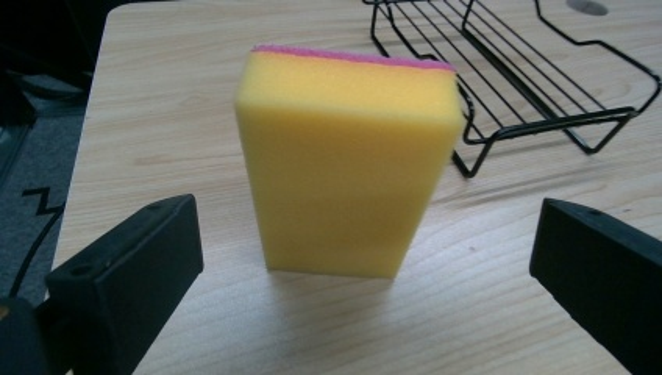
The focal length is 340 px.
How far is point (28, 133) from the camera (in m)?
1.073
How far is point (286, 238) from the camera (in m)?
0.155
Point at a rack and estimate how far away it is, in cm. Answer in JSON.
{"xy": [525, 97], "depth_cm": 29.7}
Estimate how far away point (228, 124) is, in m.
0.250
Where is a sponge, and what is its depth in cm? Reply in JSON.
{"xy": [350, 119], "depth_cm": 10.3}
